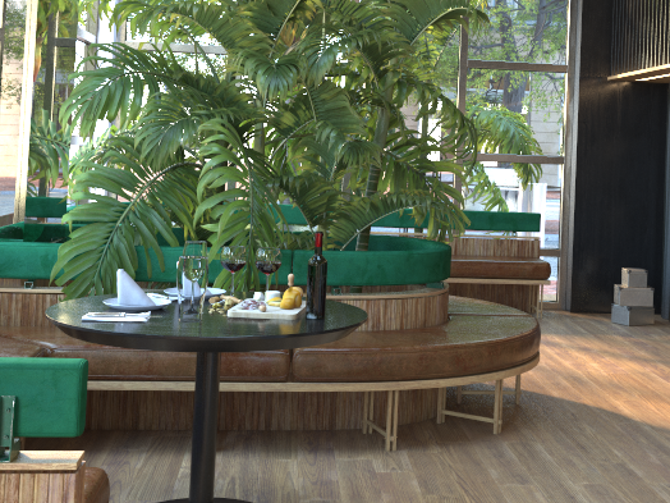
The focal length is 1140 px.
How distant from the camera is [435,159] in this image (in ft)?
32.3

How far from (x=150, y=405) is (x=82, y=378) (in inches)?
115

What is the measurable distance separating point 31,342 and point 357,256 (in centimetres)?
150

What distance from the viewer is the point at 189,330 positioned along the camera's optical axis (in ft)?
12.1

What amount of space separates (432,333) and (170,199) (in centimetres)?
143

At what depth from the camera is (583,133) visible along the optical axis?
965cm

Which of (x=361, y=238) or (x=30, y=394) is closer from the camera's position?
(x=30, y=394)

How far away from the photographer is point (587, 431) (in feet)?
18.5

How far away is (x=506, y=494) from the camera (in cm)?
461

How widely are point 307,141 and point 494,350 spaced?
1.45 meters

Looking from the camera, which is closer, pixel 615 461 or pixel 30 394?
pixel 30 394

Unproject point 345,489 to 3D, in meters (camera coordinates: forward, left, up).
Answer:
(4.65, -0.05, -0.92)

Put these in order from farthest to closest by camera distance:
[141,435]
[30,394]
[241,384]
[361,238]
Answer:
[361,238] > [141,435] > [241,384] > [30,394]

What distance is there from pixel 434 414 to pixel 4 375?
351 centimetres

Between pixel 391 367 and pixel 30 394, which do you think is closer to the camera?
pixel 30 394

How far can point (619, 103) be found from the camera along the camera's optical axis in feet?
31.6

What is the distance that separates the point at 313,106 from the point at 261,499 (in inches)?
92.2

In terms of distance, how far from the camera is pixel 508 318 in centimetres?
609

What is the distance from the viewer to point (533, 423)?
5800mm

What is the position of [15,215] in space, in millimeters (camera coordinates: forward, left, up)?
(5541, 1481, 181)

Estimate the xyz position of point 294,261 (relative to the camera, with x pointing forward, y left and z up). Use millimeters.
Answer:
(5497, 185, -43)

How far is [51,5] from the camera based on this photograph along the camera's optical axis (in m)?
5.76

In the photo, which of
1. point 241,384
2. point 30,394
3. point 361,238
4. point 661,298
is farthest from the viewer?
point 661,298
